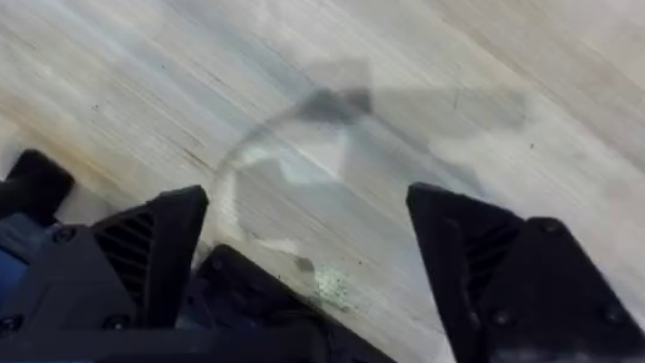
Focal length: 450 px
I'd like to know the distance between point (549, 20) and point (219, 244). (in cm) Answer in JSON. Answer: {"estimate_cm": 30.3}
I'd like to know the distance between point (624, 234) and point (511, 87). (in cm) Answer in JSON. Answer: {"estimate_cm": 15.0}
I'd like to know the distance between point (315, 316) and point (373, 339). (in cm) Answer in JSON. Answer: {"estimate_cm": 5.5}
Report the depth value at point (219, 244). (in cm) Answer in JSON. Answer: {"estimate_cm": 36.6}
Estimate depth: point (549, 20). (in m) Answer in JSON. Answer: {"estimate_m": 0.325}
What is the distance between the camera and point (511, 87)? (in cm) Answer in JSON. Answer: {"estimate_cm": 33.6}
